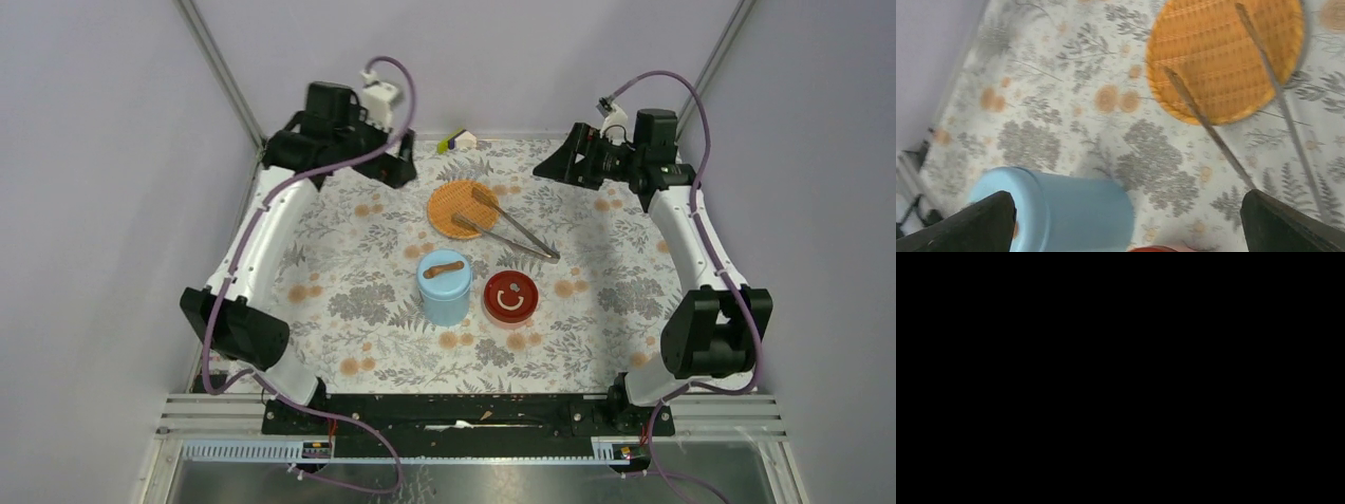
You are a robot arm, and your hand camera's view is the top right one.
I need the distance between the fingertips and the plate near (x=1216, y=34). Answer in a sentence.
The gap from the gripper tips to the plate near (x=1216, y=34) is around 33.9 centimeters.
